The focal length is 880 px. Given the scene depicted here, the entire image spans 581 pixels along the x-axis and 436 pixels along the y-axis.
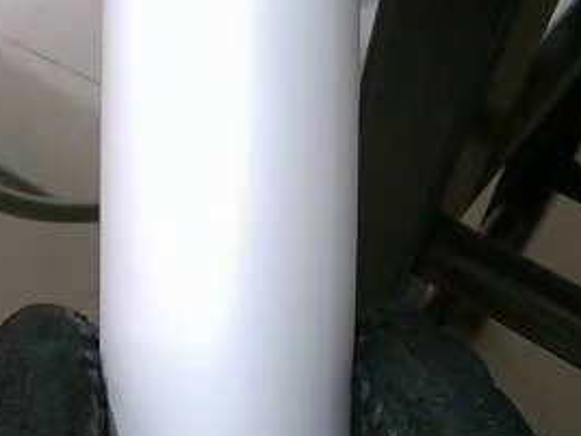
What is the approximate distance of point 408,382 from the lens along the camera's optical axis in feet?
0.250

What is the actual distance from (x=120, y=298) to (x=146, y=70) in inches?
0.85

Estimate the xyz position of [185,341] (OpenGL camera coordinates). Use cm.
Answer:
(-0.9, -1.1, -7.8)

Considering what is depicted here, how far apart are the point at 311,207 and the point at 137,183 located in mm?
16

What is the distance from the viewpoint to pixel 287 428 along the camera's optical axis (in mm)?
78

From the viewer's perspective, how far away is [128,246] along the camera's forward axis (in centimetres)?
8.1

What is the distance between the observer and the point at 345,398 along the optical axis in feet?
0.275

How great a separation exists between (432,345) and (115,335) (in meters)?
0.029

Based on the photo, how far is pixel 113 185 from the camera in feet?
0.274

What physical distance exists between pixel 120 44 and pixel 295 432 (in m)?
0.041

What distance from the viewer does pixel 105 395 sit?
0.260 feet

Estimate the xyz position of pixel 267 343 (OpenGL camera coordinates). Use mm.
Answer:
(-2, -11, -79)

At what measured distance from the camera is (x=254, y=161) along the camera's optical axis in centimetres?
8.0

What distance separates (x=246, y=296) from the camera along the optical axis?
0.079 metres

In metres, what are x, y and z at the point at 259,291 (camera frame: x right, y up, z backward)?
(-0.003, -0.007, -0.079)

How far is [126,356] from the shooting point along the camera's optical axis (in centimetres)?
7.9
